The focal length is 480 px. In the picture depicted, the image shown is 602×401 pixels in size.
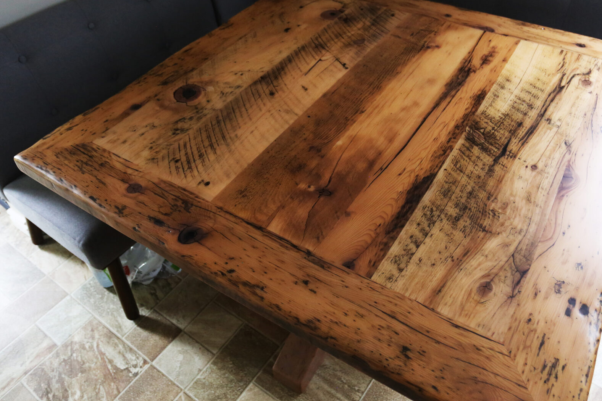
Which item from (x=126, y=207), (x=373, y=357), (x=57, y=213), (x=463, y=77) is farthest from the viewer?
(x=57, y=213)

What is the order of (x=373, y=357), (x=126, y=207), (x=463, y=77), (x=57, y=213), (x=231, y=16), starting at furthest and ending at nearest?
1. (x=231, y=16)
2. (x=57, y=213)
3. (x=463, y=77)
4. (x=126, y=207)
5. (x=373, y=357)

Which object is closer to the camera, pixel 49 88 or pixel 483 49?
pixel 483 49

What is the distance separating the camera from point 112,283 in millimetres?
1800

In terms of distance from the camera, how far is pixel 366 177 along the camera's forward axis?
1.01 m

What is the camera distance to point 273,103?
1204mm

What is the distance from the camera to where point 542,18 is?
177cm

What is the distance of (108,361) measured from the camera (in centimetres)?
163

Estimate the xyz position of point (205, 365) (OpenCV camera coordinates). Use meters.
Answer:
(-0.30, 0.52, 1.60)

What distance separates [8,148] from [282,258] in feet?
3.73

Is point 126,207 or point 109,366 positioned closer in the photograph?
point 126,207

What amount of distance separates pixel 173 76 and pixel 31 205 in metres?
0.64

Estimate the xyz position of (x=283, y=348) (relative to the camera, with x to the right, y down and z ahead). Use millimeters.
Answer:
(-48, 441, 1481)

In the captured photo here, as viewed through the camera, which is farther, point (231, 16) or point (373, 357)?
point (231, 16)

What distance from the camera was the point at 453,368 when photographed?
0.74m

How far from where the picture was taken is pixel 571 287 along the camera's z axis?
81 cm

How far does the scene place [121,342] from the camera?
1.68 m

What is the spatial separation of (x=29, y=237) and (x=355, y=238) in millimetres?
1640

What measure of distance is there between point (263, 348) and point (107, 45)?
1.20 m

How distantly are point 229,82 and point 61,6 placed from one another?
774mm

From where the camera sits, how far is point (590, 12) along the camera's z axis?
1.65m

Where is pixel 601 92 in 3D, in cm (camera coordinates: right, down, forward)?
(78, -28, 117)

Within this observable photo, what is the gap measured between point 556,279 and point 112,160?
946 millimetres
